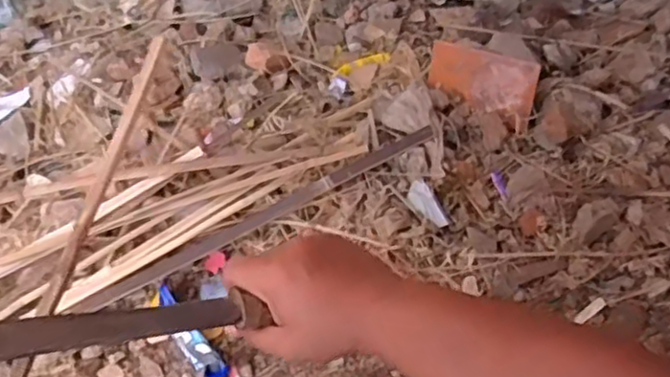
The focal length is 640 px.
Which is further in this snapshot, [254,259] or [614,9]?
[614,9]

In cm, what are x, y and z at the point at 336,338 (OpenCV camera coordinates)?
(0.3, 10.4, 45.3)

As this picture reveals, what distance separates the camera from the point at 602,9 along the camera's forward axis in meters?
1.340

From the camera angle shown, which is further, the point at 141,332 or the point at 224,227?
the point at 224,227

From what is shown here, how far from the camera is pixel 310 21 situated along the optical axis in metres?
1.342

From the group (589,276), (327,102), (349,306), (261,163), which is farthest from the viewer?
(327,102)

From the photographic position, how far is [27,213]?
107.7 cm

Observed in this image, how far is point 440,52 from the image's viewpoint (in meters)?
1.166

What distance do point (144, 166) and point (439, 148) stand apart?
19.44 inches

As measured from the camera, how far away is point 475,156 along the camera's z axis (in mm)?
1094

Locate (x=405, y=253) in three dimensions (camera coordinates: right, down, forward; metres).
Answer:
(0.112, 0.100, 0.991)

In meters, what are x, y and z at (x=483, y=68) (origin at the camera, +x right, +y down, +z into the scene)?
(0.269, -0.218, 1.127)

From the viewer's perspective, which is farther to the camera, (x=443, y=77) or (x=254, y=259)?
(x=443, y=77)

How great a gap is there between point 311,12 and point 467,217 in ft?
1.923

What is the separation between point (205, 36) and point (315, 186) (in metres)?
0.467

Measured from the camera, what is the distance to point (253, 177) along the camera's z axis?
1.071 metres

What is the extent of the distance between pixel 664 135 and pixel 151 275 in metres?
0.887

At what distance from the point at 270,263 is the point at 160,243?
2.009 feet

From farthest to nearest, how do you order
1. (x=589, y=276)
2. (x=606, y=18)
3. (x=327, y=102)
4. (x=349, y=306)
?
(x=606, y=18) > (x=327, y=102) > (x=589, y=276) > (x=349, y=306)

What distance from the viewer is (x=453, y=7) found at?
1.365 m

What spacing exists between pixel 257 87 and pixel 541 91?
0.519 metres

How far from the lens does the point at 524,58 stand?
1.081m

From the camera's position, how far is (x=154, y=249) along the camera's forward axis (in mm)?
1029
